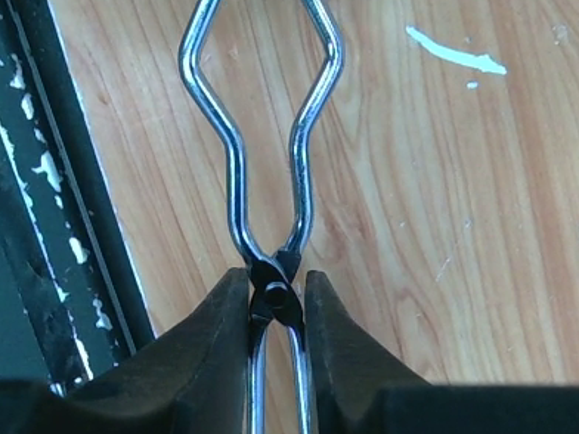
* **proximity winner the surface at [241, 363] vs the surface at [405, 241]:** the surface at [241, 363]
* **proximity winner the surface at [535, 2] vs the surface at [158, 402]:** the surface at [158, 402]
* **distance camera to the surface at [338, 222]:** 171 mm
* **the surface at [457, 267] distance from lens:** 177 mm
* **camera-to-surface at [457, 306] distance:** 178 mm
